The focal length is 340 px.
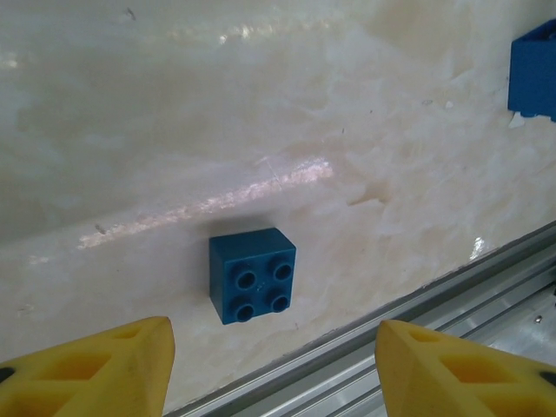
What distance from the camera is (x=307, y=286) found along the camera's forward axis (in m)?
0.181

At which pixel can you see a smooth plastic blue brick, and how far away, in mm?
(251, 275), 135 mm

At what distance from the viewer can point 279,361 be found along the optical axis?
0.196m

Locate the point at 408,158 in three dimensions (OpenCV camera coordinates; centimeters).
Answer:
(7.1, -2.7, 17.7)

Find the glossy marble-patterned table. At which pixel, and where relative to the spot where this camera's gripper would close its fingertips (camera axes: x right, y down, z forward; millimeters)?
(261, 104), offset (-5, -75, 36)

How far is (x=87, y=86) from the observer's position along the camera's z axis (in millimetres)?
103

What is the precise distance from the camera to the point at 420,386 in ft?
0.223

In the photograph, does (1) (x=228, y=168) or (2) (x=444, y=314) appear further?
(2) (x=444, y=314)

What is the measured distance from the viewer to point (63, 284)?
12.4 centimetres

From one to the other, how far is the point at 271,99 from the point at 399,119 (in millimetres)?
69

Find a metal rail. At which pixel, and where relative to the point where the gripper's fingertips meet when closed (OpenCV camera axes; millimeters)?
(469, 300), offset (154, 36, 173)

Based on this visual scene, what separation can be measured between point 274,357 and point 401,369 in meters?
0.127

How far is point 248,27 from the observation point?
0.384ft

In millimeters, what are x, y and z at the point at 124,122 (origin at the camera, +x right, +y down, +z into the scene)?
(-49, -29, 112)

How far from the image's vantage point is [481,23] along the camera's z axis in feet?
0.531

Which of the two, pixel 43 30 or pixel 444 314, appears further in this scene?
pixel 444 314

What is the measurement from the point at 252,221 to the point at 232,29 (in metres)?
0.074

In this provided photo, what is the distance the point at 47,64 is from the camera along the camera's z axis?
0.319 ft

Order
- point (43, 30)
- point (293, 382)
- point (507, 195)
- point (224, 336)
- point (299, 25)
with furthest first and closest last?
point (507, 195), point (293, 382), point (224, 336), point (299, 25), point (43, 30)

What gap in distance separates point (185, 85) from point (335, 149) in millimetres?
71
